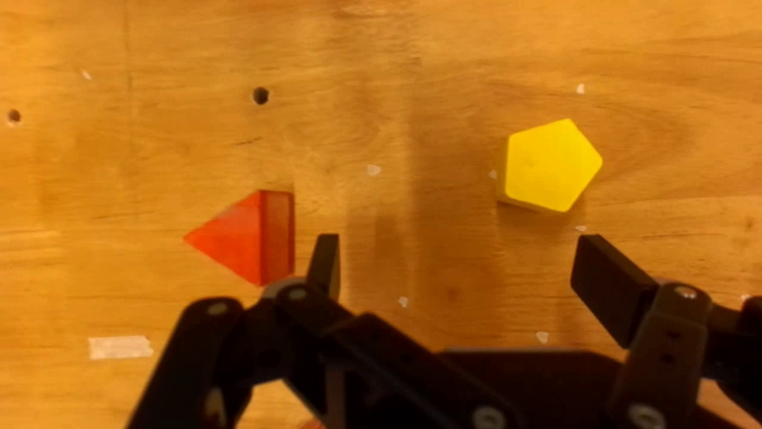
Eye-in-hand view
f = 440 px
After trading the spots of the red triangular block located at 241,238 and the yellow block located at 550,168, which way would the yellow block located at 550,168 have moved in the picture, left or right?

left

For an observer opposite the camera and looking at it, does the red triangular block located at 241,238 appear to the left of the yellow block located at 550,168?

no

